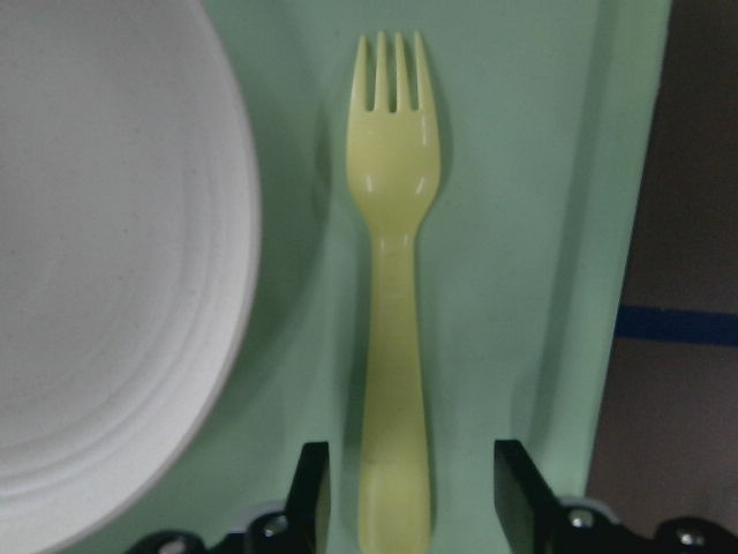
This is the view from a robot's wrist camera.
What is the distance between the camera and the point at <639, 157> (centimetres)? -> 15.2 cm
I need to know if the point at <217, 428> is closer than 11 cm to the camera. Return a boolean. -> False
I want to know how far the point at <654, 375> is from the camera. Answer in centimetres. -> 16.3 cm
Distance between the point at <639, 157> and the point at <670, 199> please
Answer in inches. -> 0.7 in
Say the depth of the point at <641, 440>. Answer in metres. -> 0.166 m
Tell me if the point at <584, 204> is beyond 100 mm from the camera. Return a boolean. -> True
